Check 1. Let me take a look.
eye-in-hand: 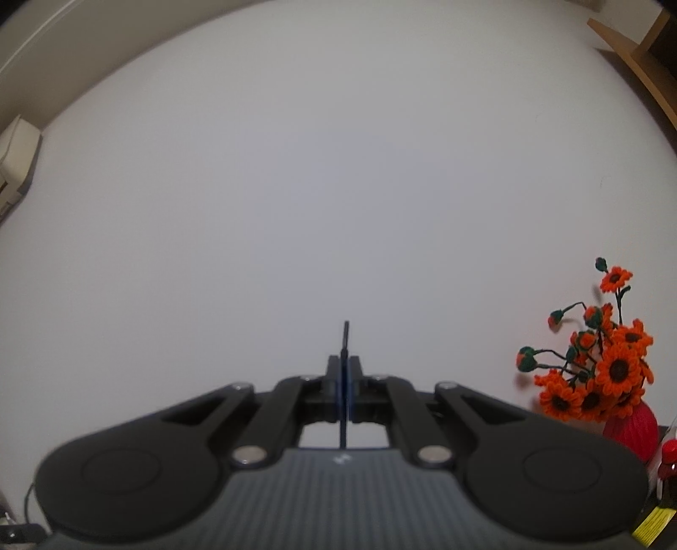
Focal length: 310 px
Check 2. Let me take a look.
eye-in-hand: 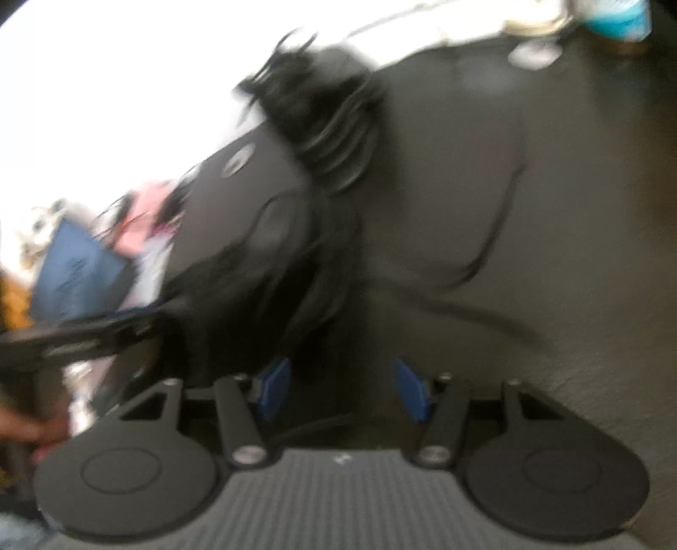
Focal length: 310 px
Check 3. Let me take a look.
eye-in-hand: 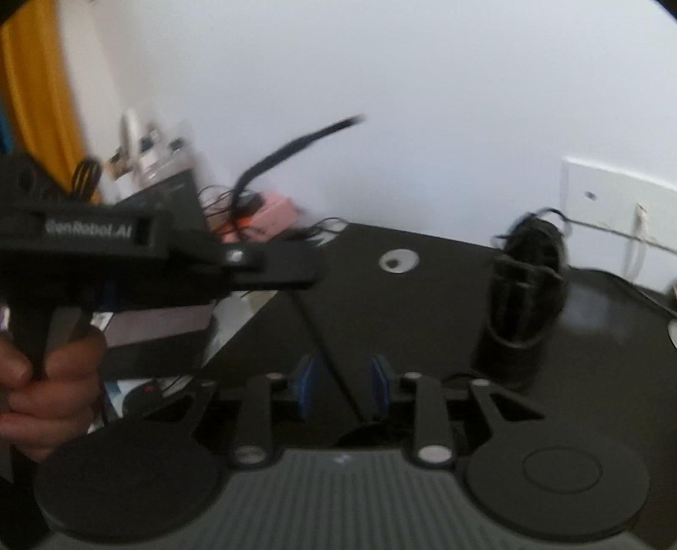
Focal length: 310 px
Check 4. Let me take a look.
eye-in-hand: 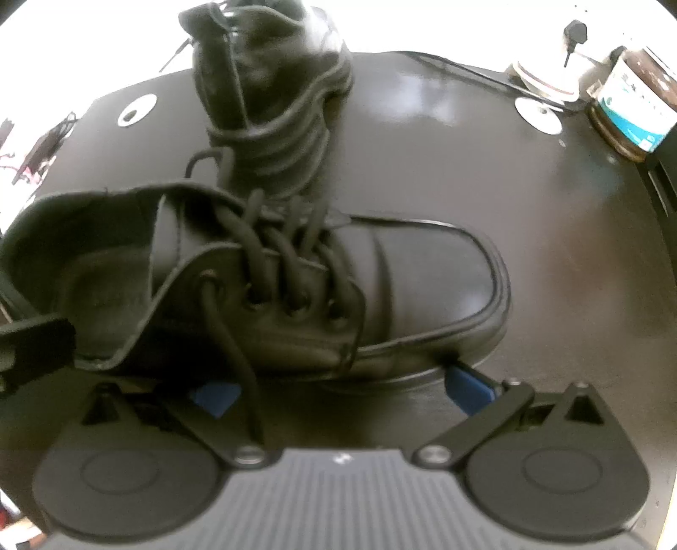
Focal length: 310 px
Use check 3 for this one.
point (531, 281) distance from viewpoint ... 22.5 centimetres
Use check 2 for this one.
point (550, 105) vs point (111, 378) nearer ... Point (550, 105)
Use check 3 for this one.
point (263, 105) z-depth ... 56.7 centimetres
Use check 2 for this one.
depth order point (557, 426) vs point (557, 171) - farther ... Point (557, 171)
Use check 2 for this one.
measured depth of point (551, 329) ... 16.5 centimetres
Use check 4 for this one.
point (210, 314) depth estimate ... 7.2 centimetres
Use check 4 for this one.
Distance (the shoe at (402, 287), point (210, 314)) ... 6.9 centimetres
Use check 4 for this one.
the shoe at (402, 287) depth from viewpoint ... 11.4 centimetres
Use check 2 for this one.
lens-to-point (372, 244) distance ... 26.6 centimetres
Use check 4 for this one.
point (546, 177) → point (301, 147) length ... 21.3 centimetres
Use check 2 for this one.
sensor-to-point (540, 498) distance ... 3.5 centimetres
